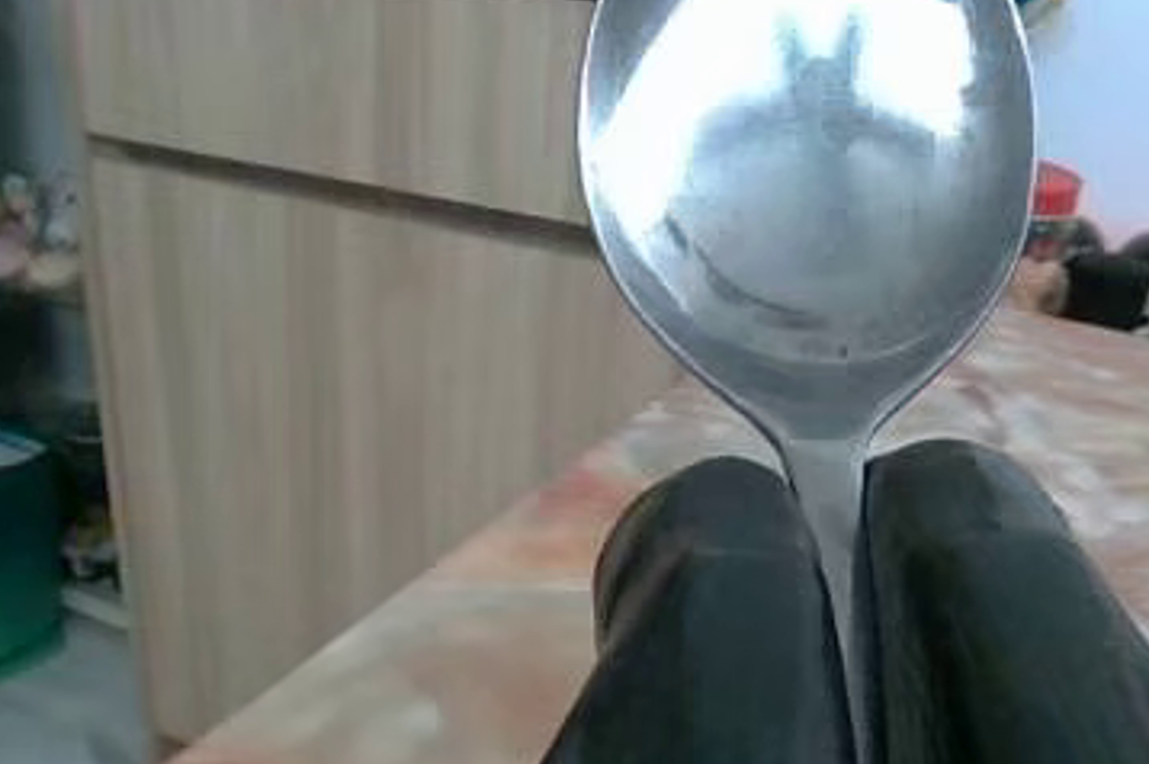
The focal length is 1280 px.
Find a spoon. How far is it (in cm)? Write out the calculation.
Location: (816, 97)
Endpoints: (595, 229), (971, 336)
Apparent span = √((971 − 595)² + (336 − 229)²) = 391 px
Actual span ≈ 3.5 cm
Depth = focal length × actual span / apparent span = 1280 × 3.5 / 391 = 11.5 cm
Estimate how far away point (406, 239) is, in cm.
95.2
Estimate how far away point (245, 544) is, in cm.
115.2
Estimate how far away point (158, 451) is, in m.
1.144
